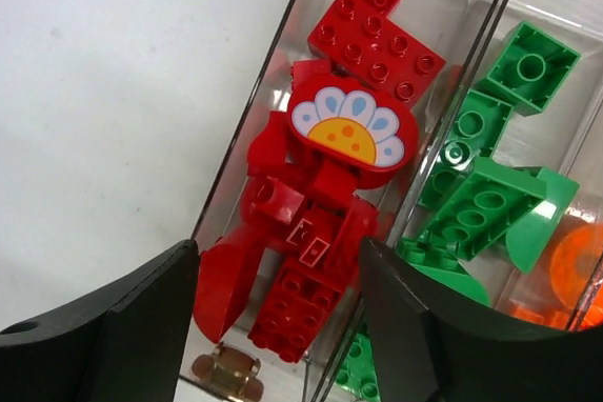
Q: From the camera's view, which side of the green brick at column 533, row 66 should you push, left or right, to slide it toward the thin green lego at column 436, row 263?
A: Right
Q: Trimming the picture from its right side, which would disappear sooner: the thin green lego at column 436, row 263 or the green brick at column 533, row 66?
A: The green brick
